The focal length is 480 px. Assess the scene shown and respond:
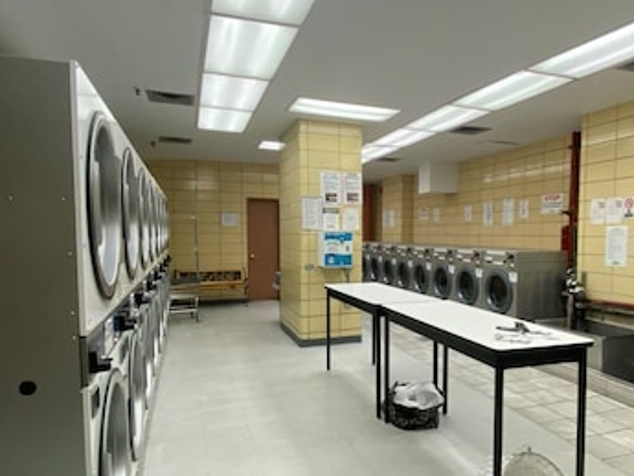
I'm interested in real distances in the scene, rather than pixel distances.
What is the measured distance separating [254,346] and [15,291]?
474 centimetres

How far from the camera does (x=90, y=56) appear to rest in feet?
13.3

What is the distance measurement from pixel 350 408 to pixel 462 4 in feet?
9.71

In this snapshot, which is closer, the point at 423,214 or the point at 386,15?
the point at 386,15

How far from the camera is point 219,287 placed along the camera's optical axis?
380 inches

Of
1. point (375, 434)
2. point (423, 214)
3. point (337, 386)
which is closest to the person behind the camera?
point (375, 434)

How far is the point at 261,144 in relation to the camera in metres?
7.68

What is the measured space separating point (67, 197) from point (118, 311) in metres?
0.90

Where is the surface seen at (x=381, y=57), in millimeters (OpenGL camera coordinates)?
(520, 1353, -3691)

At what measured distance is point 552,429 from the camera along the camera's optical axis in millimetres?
3172

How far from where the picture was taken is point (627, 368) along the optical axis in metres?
4.38

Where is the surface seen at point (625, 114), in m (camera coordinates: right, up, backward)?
(3.35, 1.33, -4.83)

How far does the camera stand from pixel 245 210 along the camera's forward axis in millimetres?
9891

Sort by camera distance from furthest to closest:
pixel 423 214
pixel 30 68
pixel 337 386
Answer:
pixel 423 214 > pixel 337 386 > pixel 30 68

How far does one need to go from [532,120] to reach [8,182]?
219 inches

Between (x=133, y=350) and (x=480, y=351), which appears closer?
(x=480, y=351)

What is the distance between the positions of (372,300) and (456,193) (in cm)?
602

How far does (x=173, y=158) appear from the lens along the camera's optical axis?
9486 millimetres

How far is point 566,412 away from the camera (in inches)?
136

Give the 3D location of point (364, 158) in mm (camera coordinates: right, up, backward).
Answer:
(958, 1432, -8939)

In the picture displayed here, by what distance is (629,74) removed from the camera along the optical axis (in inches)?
155

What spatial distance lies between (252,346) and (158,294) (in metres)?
1.40

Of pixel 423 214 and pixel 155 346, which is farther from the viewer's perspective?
pixel 423 214
